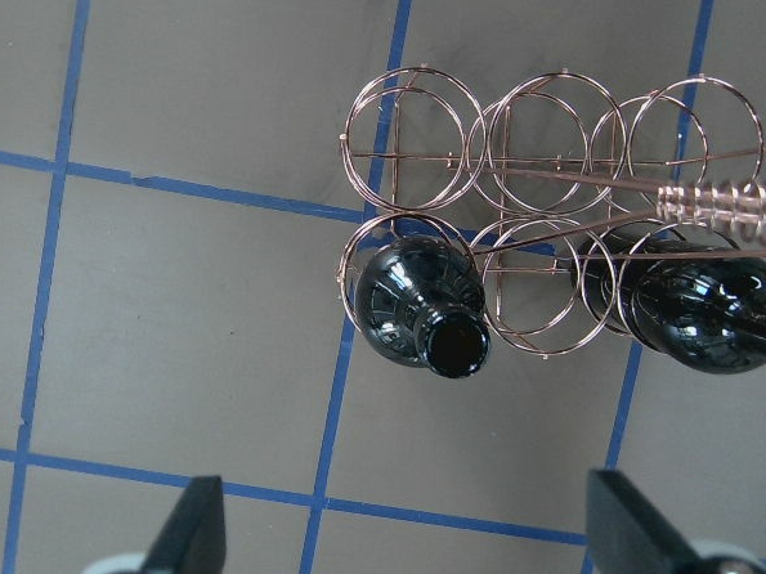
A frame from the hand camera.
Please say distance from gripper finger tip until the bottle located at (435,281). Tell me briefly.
Close to 0.156 m.
